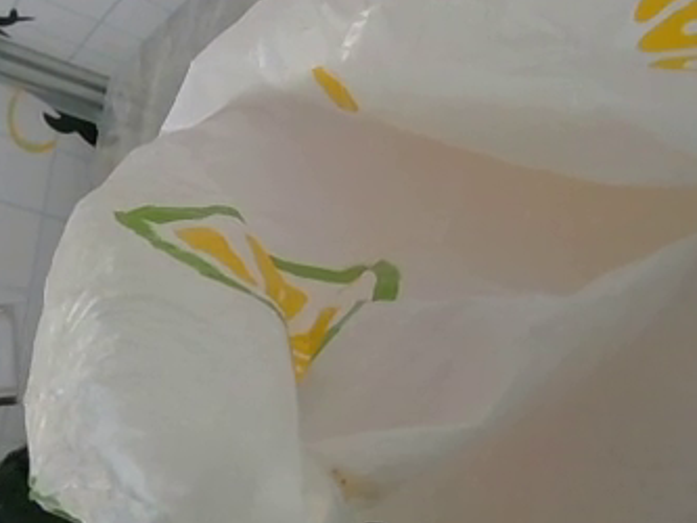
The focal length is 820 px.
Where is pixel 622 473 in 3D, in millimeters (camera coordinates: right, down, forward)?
(72, 56, 215)

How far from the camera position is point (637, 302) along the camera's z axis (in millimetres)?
212

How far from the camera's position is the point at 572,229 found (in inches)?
8.00

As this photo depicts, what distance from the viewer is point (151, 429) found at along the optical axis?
0.092 meters

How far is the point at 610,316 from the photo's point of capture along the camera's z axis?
0.684 feet

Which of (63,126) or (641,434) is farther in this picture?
(63,126)

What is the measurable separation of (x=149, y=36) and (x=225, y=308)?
0.746 meters

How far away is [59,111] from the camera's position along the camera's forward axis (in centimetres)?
91.8

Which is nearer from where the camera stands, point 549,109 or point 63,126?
point 549,109

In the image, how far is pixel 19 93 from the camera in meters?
0.896

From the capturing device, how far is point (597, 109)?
177 millimetres

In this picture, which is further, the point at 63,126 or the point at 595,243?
the point at 63,126

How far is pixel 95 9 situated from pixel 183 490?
2.602ft

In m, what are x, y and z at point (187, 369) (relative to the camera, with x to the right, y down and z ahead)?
(-0.020, 0.013, 0.101)

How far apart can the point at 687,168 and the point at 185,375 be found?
0.459ft

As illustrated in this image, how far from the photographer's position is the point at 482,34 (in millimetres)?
165

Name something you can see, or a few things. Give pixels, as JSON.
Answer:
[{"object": "film", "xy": [287, 459]}]

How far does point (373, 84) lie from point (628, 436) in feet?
0.388
